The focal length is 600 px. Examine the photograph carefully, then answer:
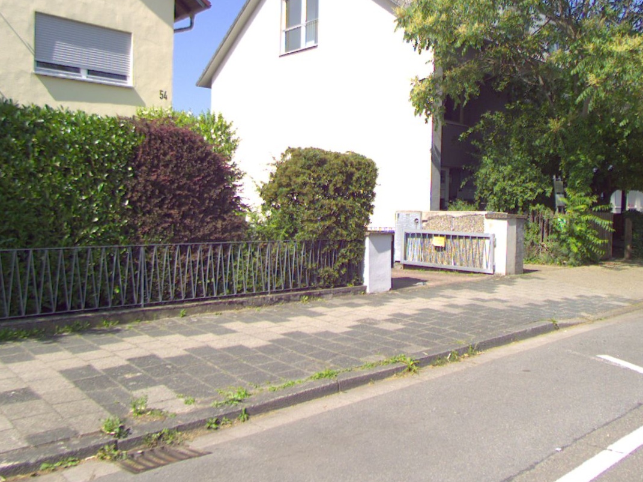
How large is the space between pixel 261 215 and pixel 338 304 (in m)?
1.68

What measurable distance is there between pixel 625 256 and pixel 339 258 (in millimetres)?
11966

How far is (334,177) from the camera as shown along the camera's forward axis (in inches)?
366

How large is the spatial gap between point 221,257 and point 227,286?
0.48 m

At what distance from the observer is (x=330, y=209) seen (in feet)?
30.3

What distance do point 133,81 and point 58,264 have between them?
9235 mm

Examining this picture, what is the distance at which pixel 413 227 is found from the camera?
14077 mm

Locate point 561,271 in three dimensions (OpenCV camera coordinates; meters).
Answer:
(5.31, 0.63, 13.46)

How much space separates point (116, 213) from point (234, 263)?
1.93m

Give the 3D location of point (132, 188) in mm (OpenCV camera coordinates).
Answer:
(-2377, -633, 7416)

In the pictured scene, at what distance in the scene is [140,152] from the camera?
295 inches

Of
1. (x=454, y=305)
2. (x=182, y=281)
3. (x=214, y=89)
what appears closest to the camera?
(x=182, y=281)

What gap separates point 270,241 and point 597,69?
8.39m

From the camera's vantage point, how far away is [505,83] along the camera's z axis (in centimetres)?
1918

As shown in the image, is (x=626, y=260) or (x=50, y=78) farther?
(x=626, y=260)

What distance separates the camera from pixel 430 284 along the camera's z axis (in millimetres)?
10630

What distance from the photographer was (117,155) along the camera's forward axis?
24.1 ft

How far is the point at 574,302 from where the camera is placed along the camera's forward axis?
9959mm

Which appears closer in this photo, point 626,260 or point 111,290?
point 111,290

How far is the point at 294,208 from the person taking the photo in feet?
29.6

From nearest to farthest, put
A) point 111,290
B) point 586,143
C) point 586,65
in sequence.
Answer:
point 111,290 → point 586,65 → point 586,143

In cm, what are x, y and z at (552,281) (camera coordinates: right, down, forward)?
(451, 75, 1185)

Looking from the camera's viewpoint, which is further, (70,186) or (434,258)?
(434,258)
